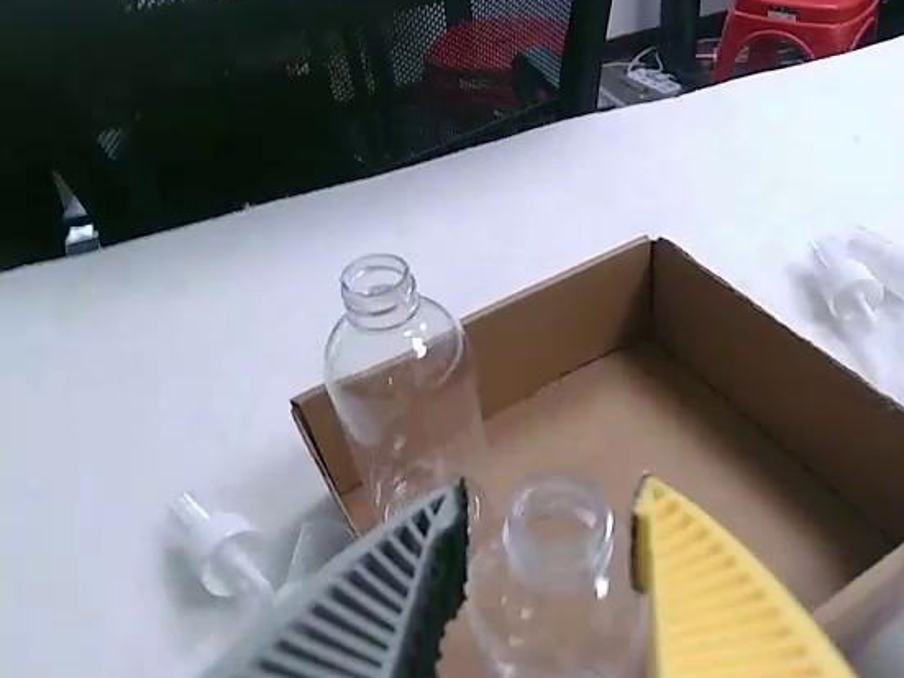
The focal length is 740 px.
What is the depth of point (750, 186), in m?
0.49
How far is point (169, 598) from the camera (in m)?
0.30
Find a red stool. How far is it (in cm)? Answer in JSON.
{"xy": [817, 9], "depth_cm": 147.3}
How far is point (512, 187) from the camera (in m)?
0.51
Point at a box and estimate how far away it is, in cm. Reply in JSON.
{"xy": [629, 368], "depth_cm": 37.9}
